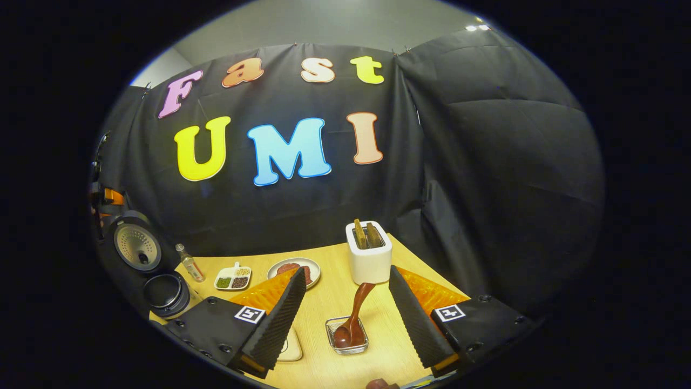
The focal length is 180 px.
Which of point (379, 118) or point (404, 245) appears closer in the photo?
point (379, 118)

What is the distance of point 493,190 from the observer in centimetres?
54.7

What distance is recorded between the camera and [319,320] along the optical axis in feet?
1.182

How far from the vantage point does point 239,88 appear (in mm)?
563

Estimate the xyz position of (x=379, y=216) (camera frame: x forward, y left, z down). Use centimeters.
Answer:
(94.8, -18.4, 11.8)

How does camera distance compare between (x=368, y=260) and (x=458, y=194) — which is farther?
(x=458, y=194)

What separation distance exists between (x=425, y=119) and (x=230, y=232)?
49.47 inches

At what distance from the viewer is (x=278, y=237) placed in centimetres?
78.6

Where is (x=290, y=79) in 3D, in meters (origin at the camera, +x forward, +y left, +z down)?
(0.642, 0.287, -0.683)

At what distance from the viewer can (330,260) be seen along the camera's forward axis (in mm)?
671

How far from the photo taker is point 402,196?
0.948 metres

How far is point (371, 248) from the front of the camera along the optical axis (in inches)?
19.01

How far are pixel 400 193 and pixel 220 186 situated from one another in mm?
939

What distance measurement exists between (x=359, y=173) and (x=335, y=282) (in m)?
0.584

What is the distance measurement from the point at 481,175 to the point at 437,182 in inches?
11.77

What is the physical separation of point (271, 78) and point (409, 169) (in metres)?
0.943

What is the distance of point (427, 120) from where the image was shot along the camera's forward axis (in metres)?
0.820

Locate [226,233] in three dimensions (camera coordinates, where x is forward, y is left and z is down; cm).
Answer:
(69.6, 60.0, 19.8)

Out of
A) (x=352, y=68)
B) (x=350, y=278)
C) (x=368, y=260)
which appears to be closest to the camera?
(x=368, y=260)

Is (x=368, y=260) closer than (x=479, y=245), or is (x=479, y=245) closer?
(x=368, y=260)

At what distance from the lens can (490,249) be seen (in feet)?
1.860

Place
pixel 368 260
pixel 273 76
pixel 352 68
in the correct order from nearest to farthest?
1. pixel 368 260
2. pixel 273 76
3. pixel 352 68

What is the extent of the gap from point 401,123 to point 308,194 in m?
0.688
